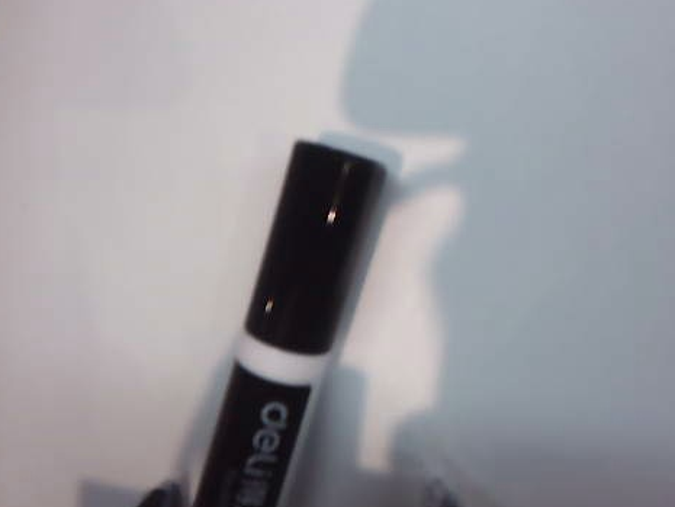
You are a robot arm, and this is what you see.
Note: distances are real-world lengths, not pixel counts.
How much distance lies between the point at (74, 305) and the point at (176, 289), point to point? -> roughly 2.3cm
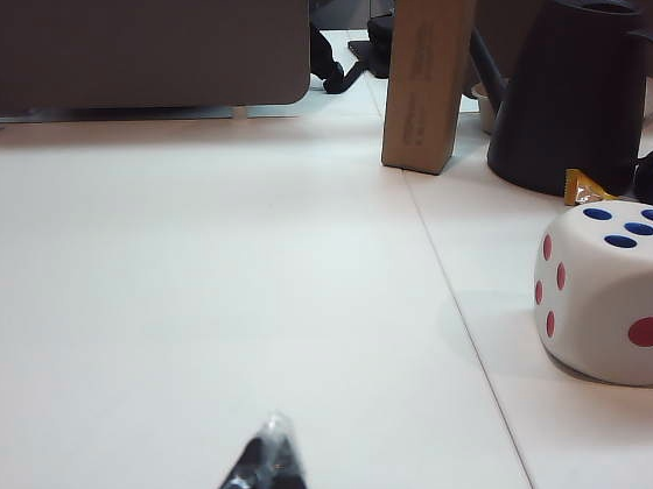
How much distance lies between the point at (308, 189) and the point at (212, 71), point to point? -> roughly 27.0cm
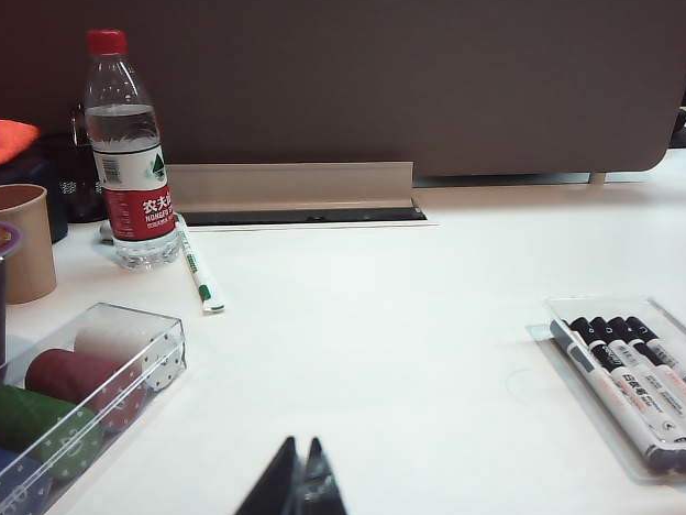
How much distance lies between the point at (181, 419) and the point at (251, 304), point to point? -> roughly 14.8cm
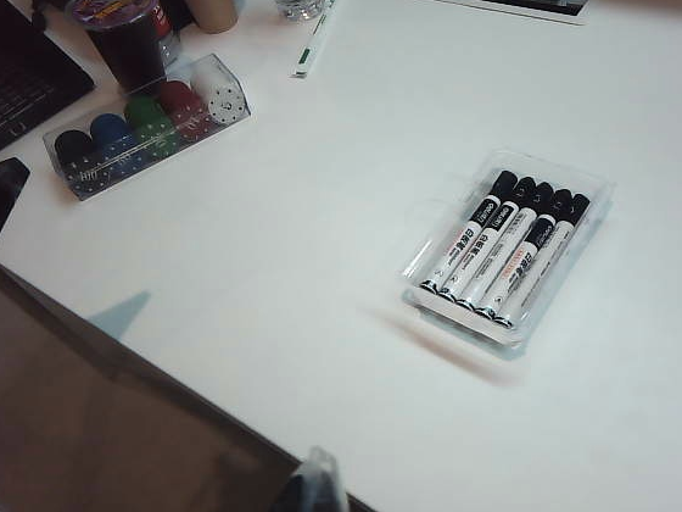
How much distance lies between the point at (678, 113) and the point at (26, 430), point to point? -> roughly 61.8cm
